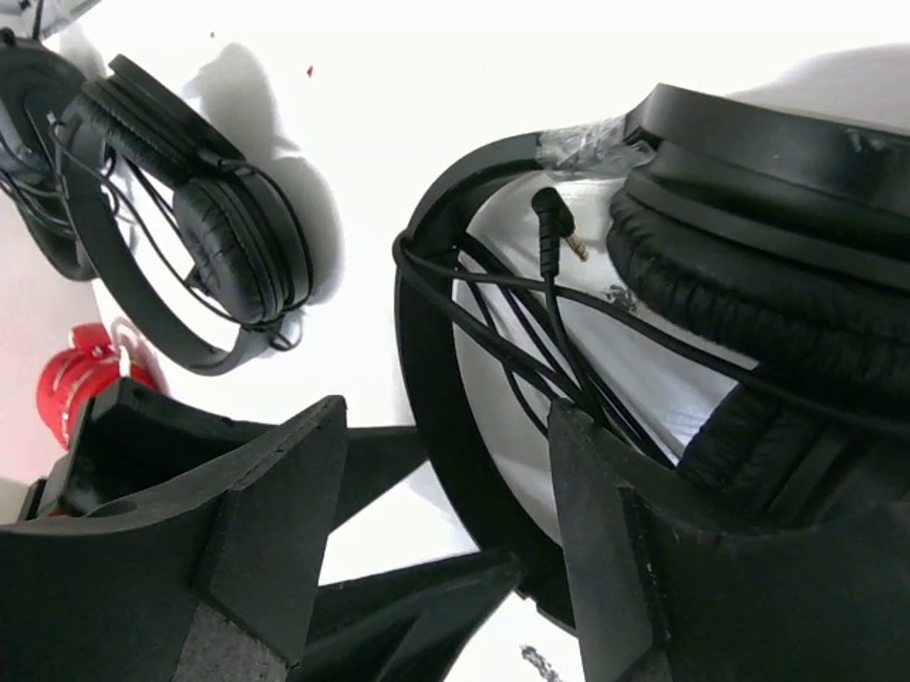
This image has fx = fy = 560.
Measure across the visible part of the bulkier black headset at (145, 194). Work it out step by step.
Real size ≈ 16.3 cm
Opposite edges: (64, 113), (279, 328)
Apparent size = √((279 − 64)² + (328 − 113)²) = 304 px
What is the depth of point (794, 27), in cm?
11.4
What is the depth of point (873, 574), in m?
0.035
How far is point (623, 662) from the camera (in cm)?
8.0
